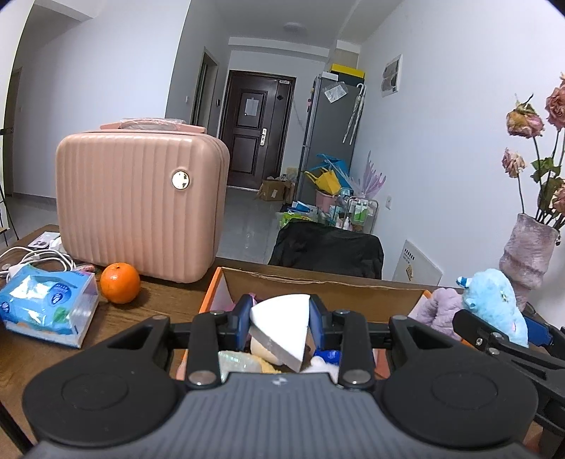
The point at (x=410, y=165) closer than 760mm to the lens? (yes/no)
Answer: No.
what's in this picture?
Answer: A black gripper over an open cardboard box of mixed items on a wooden table, with a suitcase, an orange round fruit and flowers in a vase around it, and a dark door in the background.
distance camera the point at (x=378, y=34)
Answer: Roughly 2054mm.
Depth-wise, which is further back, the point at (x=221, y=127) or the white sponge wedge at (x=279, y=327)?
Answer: The point at (x=221, y=127).
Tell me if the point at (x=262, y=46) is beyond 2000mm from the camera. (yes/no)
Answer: Yes.
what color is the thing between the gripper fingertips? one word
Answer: White
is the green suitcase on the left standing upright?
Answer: The suitcase on the left is upright, but it's pink, not green.
